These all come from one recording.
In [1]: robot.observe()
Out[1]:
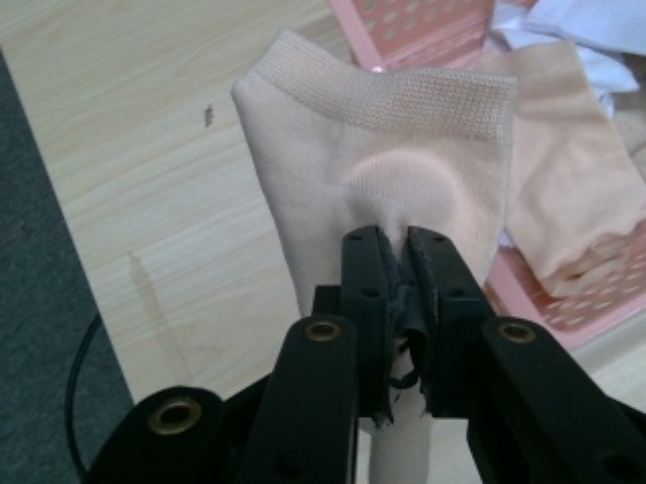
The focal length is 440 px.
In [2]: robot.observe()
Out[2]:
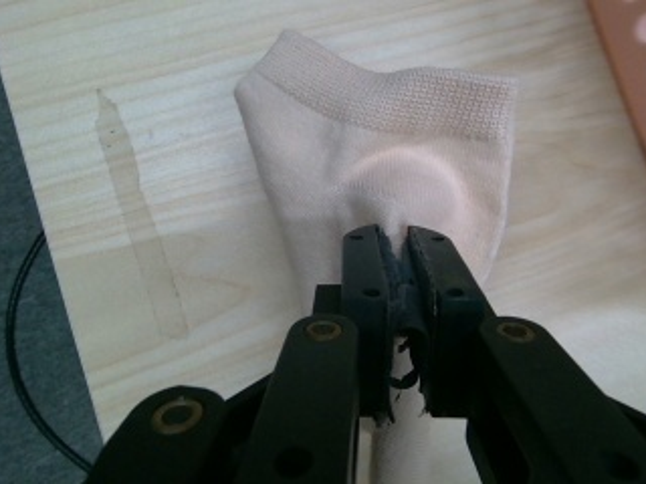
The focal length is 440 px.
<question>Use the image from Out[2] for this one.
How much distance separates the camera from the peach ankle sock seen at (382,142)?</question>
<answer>About 13.5cm from the camera.</answer>
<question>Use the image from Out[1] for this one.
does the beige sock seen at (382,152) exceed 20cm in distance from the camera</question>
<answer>No</answer>
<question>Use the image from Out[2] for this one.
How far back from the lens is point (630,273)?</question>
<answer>Close to 15.2cm.</answer>
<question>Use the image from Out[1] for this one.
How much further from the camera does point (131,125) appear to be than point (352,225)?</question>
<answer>Point (131,125) is farther by 16.8cm.</answer>
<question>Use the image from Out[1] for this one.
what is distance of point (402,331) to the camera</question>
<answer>It's about 8.6cm away.</answer>
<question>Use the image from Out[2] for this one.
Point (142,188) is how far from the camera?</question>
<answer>About 15.7cm.</answer>
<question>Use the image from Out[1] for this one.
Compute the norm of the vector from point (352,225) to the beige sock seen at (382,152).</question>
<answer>It's about 2.5cm.</answer>
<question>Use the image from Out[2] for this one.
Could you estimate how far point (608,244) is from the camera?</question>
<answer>About 15.3cm.</answer>
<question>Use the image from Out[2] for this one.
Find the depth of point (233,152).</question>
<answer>Maybe 15.7cm.</answer>
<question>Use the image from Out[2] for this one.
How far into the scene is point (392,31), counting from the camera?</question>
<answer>Somewhere near 15.9cm.</answer>
